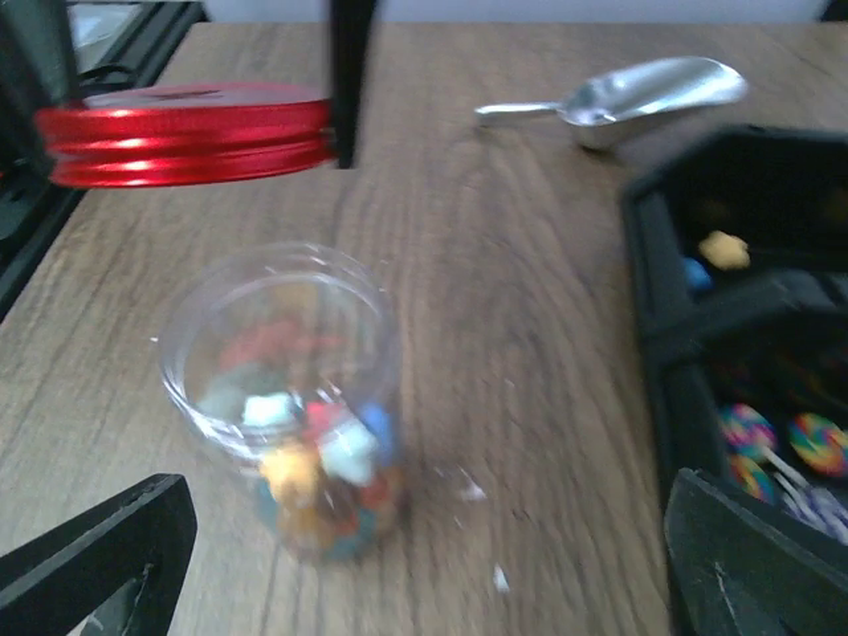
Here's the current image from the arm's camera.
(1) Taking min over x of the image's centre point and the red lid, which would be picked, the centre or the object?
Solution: The object.
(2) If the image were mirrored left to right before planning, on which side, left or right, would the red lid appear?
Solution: Right.
